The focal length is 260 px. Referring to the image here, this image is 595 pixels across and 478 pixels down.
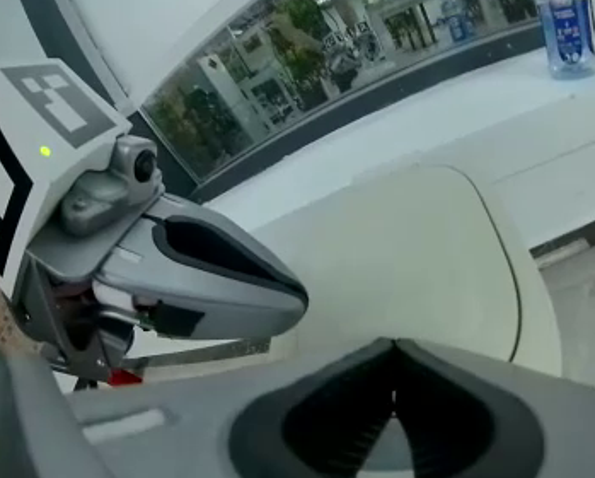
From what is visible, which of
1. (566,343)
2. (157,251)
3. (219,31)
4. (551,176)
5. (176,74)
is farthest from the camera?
(176,74)

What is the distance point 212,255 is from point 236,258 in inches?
0.63

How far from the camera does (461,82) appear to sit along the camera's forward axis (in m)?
0.398

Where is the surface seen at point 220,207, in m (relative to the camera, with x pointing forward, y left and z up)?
(0.709, 0.204, 0.080)

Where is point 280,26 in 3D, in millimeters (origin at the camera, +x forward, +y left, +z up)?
(539, 81, 510)

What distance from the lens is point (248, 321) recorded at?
13.5 cm

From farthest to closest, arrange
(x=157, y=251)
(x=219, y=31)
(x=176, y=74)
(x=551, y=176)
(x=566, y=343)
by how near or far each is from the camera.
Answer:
(x=176, y=74)
(x=219, y=31)
(x=566, y=343)
(x=551, y=176)
(x=157, y=251)

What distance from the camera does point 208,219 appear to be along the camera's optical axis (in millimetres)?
167

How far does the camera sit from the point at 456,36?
0.447 meters

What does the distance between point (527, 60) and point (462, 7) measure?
0.816ft

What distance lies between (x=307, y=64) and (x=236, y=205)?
0.395 metres

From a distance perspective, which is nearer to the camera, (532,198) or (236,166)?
(532,198)

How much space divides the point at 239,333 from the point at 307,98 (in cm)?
64.6

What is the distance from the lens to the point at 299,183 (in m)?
0.500

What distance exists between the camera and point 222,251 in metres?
0.160

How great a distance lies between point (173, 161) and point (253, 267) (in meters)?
0.815

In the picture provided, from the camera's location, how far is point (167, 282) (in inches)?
4.70

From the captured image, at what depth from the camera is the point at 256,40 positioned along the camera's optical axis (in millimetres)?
574

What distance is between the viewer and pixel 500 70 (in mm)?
339

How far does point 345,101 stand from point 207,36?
0.403m

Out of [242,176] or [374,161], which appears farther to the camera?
[242,176]

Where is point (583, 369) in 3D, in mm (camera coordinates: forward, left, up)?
(245, -472, -263)

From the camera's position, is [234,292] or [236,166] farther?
[236,166]
